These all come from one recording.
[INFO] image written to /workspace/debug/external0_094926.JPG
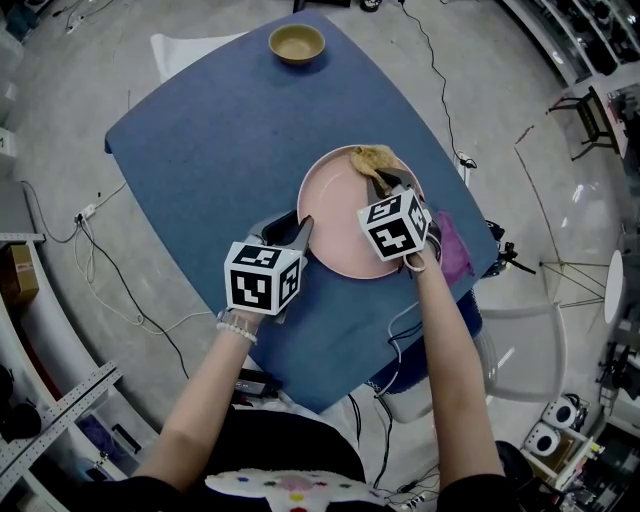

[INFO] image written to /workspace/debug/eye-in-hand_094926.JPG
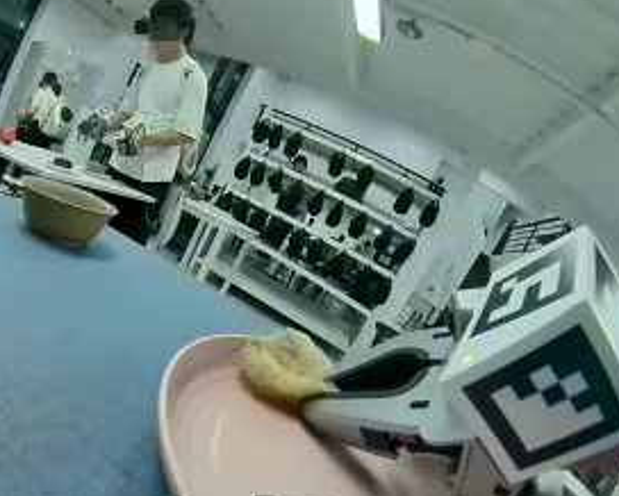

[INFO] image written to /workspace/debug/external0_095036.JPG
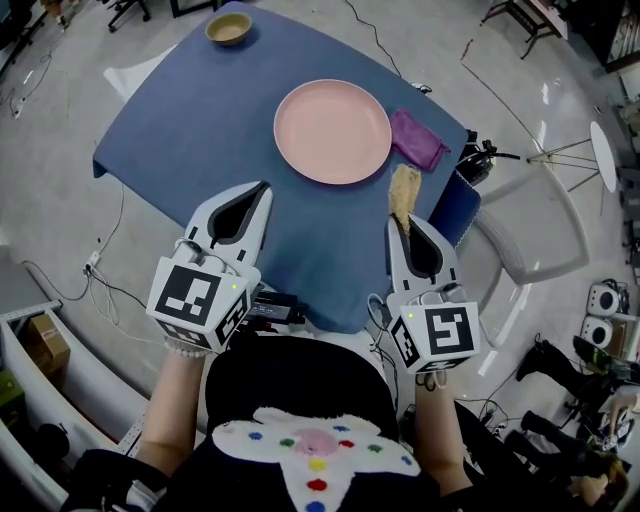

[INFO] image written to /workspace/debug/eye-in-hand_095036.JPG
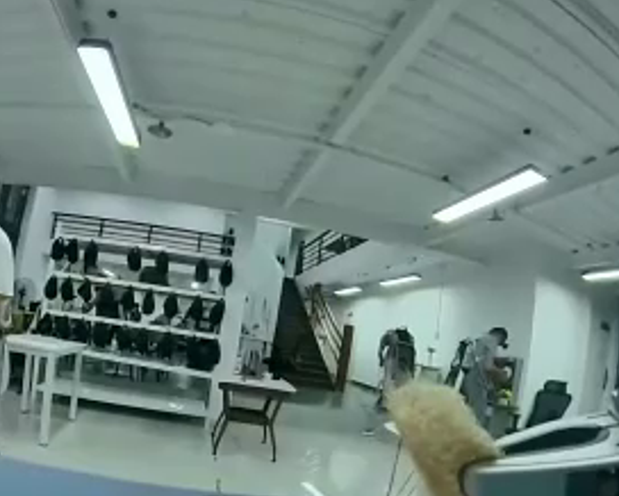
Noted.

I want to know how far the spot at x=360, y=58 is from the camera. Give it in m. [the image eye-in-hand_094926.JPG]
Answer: 3.38
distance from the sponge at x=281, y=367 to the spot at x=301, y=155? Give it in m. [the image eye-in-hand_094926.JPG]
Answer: 3.39
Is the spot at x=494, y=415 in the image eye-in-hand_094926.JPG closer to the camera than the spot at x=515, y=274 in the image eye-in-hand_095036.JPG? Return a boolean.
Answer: True
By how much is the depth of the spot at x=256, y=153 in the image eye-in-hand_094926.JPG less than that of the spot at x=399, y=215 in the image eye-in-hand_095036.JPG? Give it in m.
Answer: 1.00
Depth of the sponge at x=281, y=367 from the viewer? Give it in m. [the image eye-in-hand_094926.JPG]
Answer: 0.23
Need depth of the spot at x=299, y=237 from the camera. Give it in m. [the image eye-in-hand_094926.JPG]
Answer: 3.40
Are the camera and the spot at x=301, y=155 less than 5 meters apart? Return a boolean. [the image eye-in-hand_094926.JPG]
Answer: True
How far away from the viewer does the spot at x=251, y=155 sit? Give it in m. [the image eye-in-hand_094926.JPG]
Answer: 3.45
